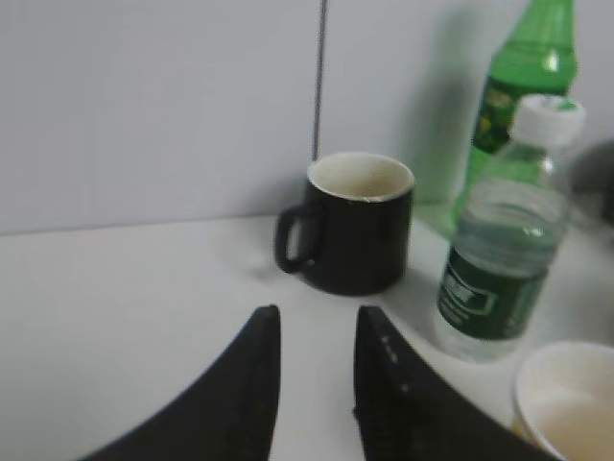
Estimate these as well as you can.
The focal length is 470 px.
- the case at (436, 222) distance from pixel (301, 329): No case in this image.
- pixel of the black mug: (355, 226)
